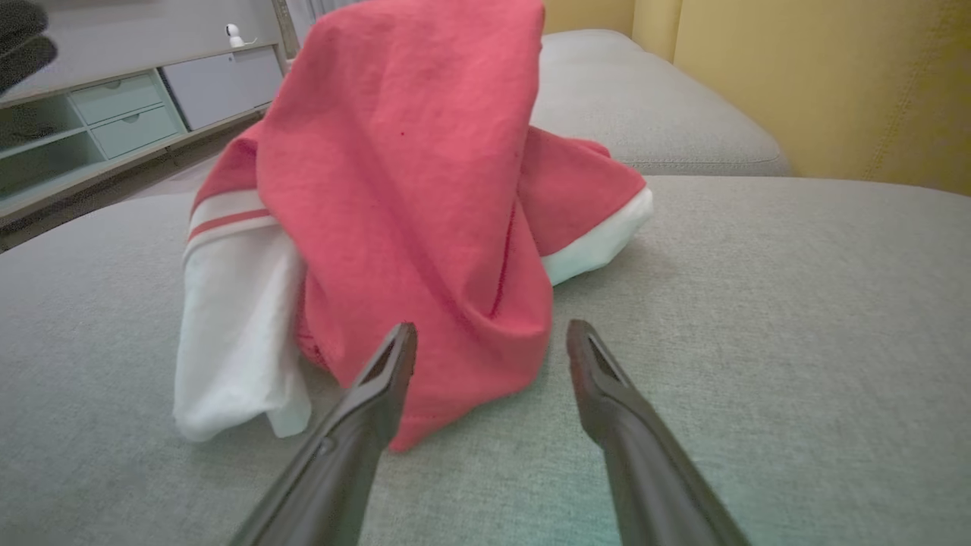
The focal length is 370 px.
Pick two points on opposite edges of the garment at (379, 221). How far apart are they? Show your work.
Physical span ≈ 21.2 cm
Endpoints: (190, 212), (636, 234)
Span in the image = sqrt((636 - 190)^2 + (234 - 212)^2) = 447 px
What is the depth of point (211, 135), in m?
2.369
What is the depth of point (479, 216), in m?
0.137
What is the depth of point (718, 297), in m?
0.196
